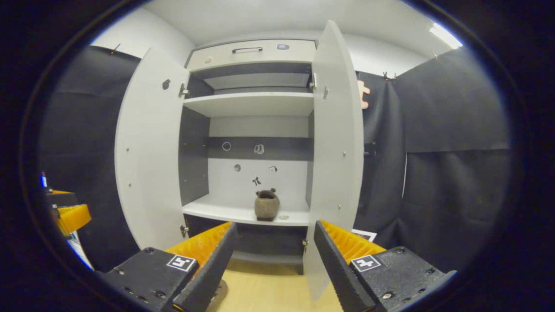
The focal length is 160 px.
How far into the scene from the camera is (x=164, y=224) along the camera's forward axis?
0.35 metres

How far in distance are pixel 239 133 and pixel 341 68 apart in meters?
0.62

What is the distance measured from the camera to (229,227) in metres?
0.13

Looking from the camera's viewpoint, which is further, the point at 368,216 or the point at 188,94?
the point at 368,216

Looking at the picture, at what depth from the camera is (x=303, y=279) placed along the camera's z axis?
0.43 metres

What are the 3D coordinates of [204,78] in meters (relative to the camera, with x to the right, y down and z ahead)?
(-0.324, -0.396, 0.571)

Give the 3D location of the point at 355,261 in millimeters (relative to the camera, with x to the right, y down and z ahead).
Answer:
(47, 70, 65)

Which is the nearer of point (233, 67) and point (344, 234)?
point (344, 234)

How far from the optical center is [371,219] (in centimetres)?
87.6

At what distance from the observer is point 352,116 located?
0.673 feet

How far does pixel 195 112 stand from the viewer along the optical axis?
0.59 metres

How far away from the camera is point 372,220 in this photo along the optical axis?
34.40 inches

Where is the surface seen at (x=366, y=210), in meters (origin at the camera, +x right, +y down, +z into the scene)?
(0.612, 0.418, 0.892)

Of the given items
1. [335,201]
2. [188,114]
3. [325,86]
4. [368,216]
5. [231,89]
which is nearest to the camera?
[335,201]

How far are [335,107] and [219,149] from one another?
0.63 meters

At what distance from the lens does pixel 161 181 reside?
14.70 inches

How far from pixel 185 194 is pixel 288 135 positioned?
54.9cm

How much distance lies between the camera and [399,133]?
2.850 feet

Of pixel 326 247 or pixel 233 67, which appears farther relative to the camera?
pixel 233 67

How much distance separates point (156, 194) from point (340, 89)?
1.772 feet

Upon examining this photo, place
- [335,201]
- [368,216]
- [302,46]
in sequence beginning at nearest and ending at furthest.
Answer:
[335,201] → [302,46] → [368,216]

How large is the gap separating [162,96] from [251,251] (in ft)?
2.28

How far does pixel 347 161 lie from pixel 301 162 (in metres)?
0.52
